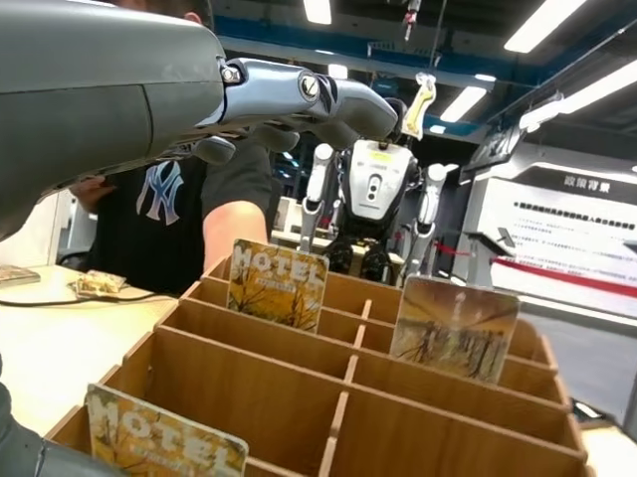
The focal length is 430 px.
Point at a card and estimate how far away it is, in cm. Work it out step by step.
Position in the image: (278, 273)
Opposite edges: (230, 274), (322, 295)
Apparent size = √((322 − 230)² + (295 − 274)²) = 94 px
Real size ≈ 5.6 cm
Distance from the camera = focal length × real size / apparent size = 430 × 5.6 / 94 = 25.6 cm
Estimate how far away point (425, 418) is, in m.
0.20
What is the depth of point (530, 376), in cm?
23.0
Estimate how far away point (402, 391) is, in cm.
22.1
